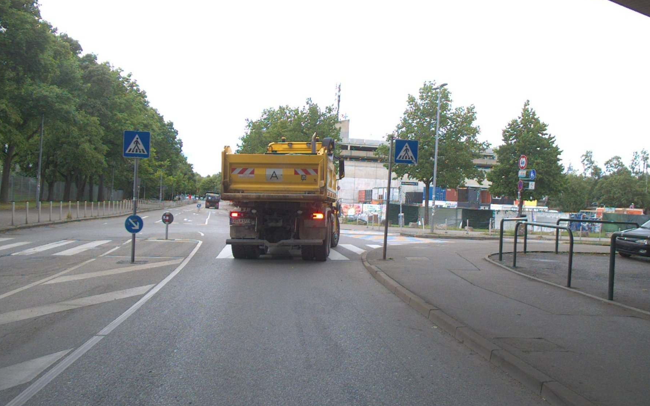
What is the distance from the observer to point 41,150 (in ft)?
161

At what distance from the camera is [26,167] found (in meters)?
54.0

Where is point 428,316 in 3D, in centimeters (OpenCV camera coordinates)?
(137, 144, 776)

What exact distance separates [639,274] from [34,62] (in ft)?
75.2

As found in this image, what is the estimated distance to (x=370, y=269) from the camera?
1292cm

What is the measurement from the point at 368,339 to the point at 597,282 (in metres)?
6.92

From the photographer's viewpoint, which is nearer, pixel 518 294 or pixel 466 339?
pixel 466 339

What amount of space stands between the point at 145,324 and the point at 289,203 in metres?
7.69

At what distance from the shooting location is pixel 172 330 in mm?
6780

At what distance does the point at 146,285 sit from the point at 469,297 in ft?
17.9

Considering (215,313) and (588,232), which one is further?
(588,232)

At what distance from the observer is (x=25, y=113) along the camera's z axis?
122ft

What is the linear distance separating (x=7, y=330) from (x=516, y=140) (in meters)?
47.8

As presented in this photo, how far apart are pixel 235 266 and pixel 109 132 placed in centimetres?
5136

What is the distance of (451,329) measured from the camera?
6.93 meters

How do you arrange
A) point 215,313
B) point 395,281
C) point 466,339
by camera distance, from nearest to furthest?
point 466,339 < point 215,313 < point 395,281

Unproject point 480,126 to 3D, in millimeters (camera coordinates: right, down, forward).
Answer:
(12602, -5875, 47468)

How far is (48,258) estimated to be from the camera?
1418cm

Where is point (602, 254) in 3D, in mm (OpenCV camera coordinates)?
(8612, 1514, 18226)

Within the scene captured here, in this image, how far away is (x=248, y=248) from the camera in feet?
48.5

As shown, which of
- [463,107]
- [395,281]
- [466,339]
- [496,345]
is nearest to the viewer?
[496,345]

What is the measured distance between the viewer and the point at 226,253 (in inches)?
651

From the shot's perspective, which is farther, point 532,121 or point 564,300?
point 532,121
